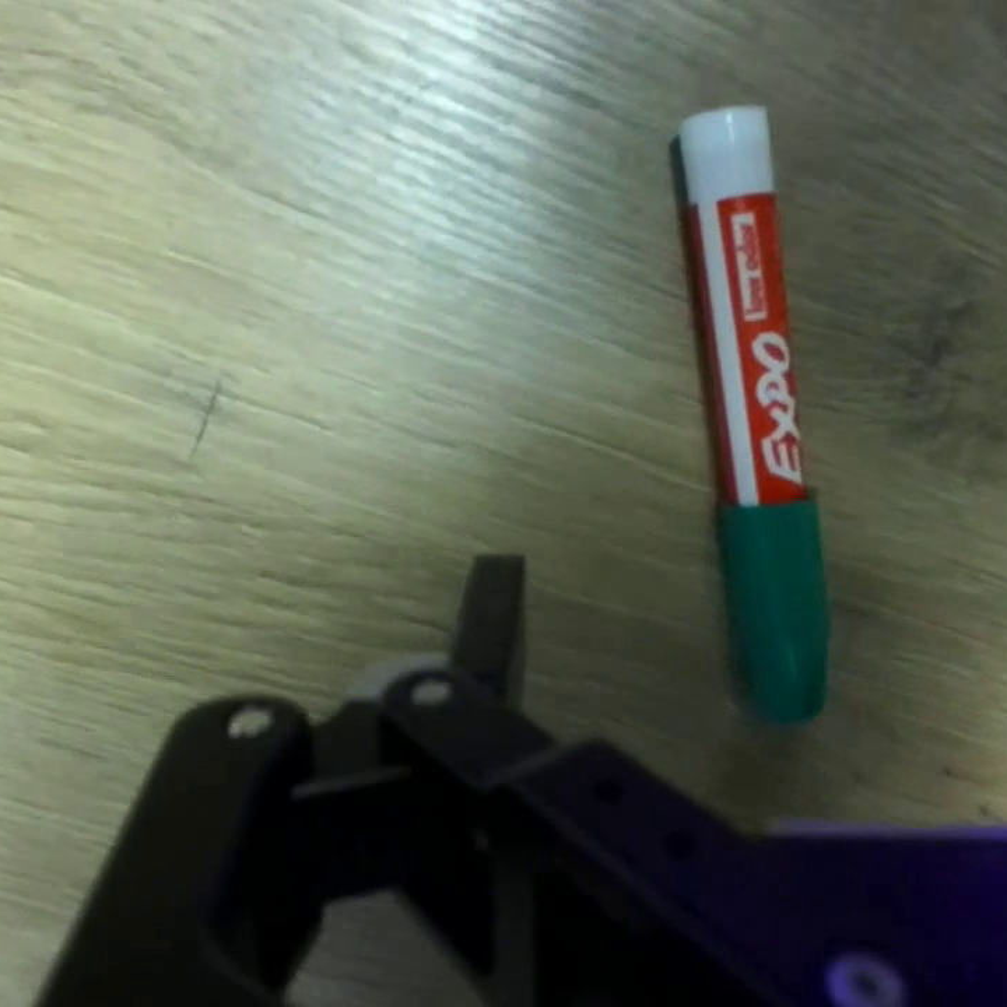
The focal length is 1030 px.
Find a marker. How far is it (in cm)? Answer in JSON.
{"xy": [750, 351], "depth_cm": 21.2}
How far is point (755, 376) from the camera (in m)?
0.213
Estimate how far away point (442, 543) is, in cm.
22.5
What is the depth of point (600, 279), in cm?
22.1
